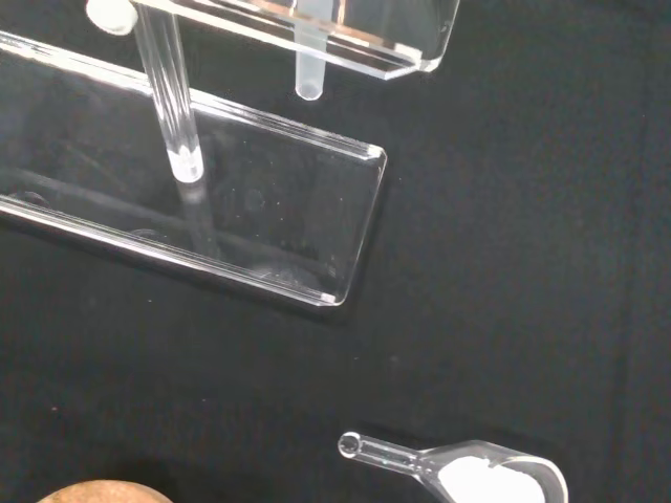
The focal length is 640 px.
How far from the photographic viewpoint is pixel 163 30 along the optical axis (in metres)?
0.234

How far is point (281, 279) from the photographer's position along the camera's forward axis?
0.328m

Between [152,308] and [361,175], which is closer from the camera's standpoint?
[152,308]

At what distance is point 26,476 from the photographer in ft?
0.927

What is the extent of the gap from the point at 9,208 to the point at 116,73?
9.5cm

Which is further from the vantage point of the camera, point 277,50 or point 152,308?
point 277,50

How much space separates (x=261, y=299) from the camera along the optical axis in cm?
32.3

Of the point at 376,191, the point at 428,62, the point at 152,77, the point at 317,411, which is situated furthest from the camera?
the point at 376,191

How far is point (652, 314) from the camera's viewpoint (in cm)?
34.7

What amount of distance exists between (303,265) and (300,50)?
0.569 feet

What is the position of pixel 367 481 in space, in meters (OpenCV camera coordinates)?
(0.013, 0.106, 0.299)

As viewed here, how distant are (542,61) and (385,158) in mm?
126

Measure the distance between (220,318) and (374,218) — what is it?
0.322 feet

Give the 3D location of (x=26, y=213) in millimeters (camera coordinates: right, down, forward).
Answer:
(-157, -20, 325)

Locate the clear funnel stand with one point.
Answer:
(261, 225)

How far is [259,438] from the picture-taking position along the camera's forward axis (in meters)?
0.300

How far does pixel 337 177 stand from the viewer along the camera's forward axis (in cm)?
35.3

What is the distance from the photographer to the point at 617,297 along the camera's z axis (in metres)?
0.348
